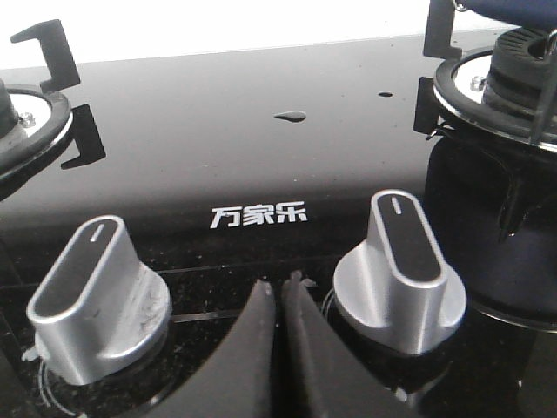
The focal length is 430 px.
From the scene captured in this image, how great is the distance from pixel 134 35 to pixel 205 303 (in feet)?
1.416

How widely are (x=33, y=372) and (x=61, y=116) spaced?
8.32 inches

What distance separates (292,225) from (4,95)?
23.2cm

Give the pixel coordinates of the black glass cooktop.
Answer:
(218,131)

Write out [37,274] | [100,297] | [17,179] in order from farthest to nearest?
1. [17,179]
2. [37,274]
3. [100,297]

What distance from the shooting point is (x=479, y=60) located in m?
0.339

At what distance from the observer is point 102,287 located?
0.129m

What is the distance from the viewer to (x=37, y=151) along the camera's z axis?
27.6cm

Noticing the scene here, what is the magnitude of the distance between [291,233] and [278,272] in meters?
0.025

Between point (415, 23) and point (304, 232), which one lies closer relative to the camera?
point (304, 232)

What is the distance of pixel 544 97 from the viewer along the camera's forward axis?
239 millimetres

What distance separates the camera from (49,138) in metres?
0.285

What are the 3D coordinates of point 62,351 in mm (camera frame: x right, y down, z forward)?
(-62, 46, 123)

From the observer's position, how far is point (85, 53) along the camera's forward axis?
1.651 feet

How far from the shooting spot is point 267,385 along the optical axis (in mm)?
65

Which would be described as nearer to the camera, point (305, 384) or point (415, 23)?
point (305, 384)

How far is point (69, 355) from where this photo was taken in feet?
0.409

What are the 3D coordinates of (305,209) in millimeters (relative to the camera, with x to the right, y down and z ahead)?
(13, 10, 214)
